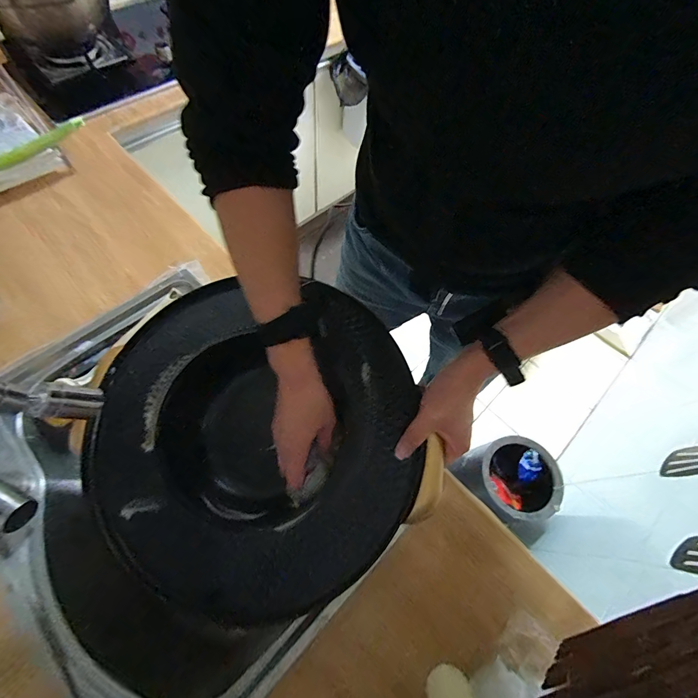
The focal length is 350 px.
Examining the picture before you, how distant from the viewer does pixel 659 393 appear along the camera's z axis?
3.870 ft

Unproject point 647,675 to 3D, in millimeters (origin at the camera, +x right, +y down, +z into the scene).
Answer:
(222, 242, 257)

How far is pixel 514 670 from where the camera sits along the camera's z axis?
40.6 cm

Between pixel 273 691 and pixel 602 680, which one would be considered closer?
pixel 602 680

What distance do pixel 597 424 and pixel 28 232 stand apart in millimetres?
1701

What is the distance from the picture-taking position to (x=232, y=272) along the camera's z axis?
650mm

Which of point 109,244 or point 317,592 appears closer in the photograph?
point 317,592

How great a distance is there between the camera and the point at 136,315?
0.598m

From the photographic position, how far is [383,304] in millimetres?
661

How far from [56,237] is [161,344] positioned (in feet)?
1.336

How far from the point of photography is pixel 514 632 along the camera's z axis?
417 millimetres

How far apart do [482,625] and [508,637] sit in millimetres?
30

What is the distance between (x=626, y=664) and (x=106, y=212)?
0.989 m

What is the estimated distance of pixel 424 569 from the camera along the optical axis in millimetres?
495

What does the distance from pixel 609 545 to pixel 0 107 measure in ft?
5.069

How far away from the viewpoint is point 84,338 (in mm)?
571

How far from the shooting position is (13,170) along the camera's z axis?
25.37 inches

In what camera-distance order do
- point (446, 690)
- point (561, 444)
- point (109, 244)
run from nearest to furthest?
1. point (446, 690)
2. point (109, 244)
3. point (561, 444)

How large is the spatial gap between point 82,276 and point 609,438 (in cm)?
156.0

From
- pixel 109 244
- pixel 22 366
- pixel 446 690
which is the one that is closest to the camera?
pixel 446 690

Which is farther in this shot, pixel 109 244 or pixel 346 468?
pixel 109 244

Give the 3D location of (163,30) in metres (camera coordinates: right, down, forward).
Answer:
(-0.606, -1.040, 1.128)

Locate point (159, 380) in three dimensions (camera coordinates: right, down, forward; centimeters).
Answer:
(-25.0, 4.2, 45.7)
